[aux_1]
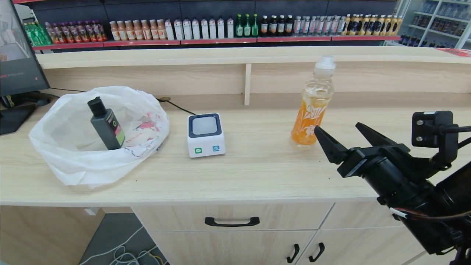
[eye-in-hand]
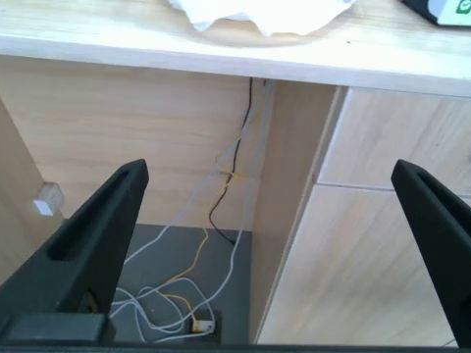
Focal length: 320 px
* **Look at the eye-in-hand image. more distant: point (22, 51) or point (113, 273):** Point (22, 51)
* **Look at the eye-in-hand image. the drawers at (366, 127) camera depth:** 33.8 cm
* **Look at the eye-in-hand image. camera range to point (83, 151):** 101.0 cm
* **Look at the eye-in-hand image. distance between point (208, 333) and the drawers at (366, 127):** 90.2 cm
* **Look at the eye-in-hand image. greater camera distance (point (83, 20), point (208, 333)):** Point (208, 333)
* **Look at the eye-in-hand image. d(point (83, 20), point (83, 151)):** 76.4 cm
